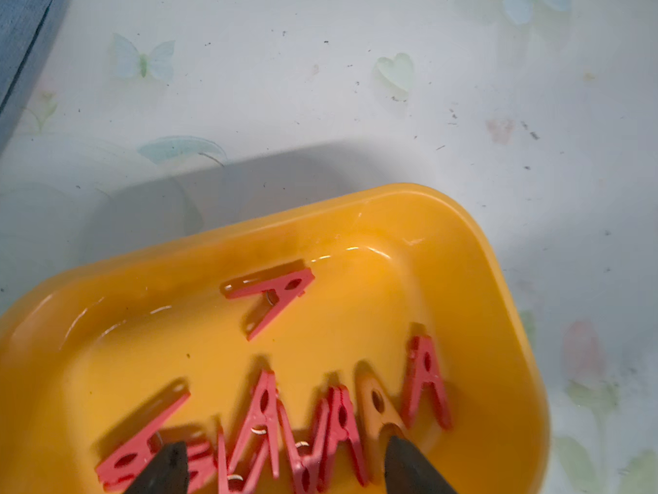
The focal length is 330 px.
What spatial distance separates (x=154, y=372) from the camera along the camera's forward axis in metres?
0.173

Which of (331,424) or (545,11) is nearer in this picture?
(331,424)

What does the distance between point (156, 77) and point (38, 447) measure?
213mm

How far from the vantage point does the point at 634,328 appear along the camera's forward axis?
0.313 m

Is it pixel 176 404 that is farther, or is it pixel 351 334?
pixel 351 334

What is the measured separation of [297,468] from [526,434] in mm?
122

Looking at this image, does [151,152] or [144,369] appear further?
[151,152]

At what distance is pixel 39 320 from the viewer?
0.123 m

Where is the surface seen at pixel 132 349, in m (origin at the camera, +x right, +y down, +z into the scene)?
(-0.113, 0.055, 0.172)

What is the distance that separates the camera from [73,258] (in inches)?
6.81

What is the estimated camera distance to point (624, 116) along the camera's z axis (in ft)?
1.206

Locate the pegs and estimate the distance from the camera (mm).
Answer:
[265, 401], 188 mm

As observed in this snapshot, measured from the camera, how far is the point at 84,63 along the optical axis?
0.197 m

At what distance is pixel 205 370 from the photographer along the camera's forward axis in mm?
183

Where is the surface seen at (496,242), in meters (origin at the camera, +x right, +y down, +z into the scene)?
(0.131, -0.003, 0.281)

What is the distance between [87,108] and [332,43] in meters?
0.185

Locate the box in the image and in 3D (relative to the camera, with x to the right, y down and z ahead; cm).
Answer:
(485,260), at (7.9, 0.7, 18.0)

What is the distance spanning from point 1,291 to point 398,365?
24.2cm

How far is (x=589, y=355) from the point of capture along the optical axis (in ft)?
0.949
